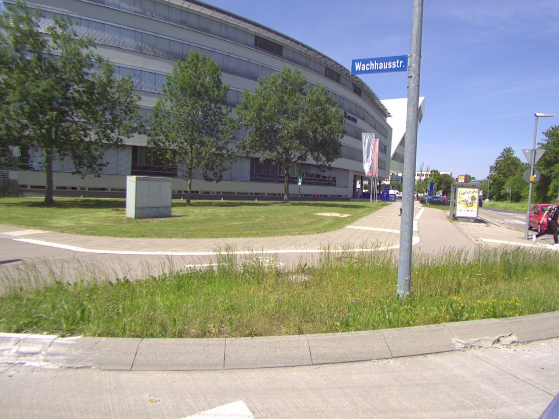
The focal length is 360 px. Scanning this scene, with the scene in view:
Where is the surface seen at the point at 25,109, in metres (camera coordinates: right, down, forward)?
(-12.88, -4.89, 18.55)

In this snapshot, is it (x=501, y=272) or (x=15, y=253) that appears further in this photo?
(x=15, y=253)

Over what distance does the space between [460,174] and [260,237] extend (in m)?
22.2

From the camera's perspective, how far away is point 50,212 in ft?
55.6

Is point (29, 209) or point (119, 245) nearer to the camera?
point (119, 245)

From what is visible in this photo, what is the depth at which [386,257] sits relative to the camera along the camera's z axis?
611 cm

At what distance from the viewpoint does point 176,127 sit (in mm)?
24418

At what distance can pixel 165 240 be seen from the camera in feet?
32.2

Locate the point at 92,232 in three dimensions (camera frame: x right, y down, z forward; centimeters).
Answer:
(-536, 65, 1054)

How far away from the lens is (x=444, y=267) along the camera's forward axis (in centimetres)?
720

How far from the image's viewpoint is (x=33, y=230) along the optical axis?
1102 cm

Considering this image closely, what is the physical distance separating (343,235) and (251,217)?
5.38 metres

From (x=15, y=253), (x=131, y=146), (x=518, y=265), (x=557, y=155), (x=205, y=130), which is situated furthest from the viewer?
(x=557, y=155)

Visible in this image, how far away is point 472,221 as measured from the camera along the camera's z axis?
2140 centimetres

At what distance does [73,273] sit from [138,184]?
8.96 meters

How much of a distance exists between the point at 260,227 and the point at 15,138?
1673 cm

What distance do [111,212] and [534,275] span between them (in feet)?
56.1

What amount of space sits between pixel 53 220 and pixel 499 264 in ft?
46.3

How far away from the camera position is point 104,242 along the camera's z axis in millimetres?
9298

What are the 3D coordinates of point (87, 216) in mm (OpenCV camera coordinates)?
(-7898, 284, 15052)

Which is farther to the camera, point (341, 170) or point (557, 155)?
point (557, 155)

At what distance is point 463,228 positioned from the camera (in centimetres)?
1621

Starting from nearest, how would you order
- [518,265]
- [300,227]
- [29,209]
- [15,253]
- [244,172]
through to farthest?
[518,265], [15,253], [300,227], [29,209], [244,172]
